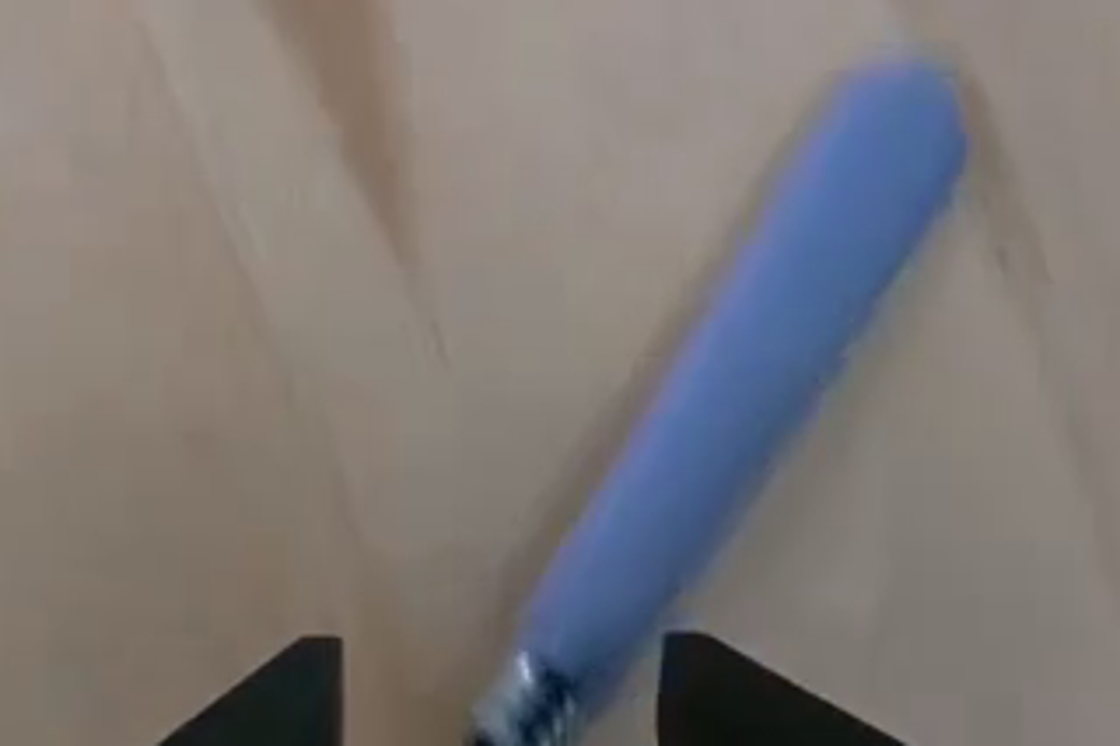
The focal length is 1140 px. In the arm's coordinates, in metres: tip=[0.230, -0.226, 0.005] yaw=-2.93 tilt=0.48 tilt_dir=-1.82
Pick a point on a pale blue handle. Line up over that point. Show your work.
Pale blue handle: at (743, 376)
Spot straight below the gripper: (476, 678)
Gap right in the image ≈ 0.031 m
Gap up in the image ≈ 0.034 m
Image right, in the arm's axes = (cos(yaw), sin(yaw)) = (cos(-2.93), sin(-2.93)) = (-0.978, -0.210)
Image up, in the arm's axes = (-sin(yaw), cos(yaw)) = (0.210, -0.978)
Move = gap right × image right + gap up × image up = 0.031 × (-0.978, -0.210) + 0.034 × (0.210, -0.978) = (-0.023, -0.040) m
New position = tip + move = (0.230, -0.226) + (-0.023, -0.040) = (0.207, -0.266) m
Distance to move = √((-0.023)² + (-0.040)²) = 0.046 m
Lined up before the move (within 0.02 m)? 0.046 ≥ 0.02, so no
